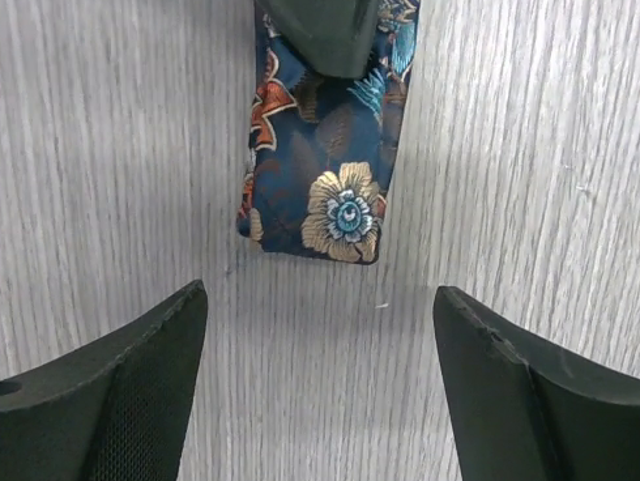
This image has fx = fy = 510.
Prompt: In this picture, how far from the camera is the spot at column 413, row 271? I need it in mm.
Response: 160

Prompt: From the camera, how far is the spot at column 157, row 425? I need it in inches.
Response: 4

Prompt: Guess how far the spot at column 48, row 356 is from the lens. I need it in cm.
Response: 18

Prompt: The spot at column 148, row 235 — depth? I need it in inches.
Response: 6

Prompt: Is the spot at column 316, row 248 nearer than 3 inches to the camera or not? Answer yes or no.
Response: No

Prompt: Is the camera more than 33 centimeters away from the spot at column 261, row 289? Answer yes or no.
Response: No

